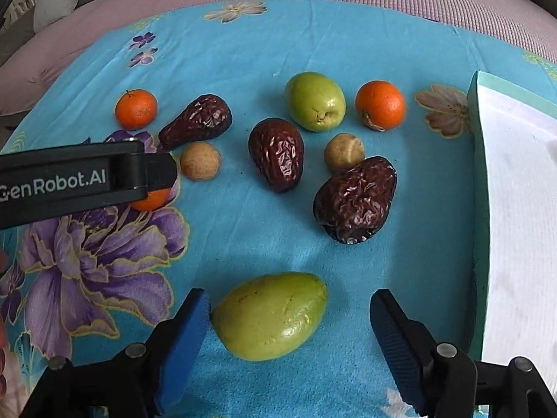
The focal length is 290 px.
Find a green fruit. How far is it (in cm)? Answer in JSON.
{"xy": [271, 317], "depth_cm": 11.4}
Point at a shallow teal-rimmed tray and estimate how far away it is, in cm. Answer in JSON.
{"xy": [481, 179], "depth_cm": 13.8}
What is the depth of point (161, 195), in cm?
16.8
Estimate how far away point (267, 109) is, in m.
0.211
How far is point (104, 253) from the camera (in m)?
0.161
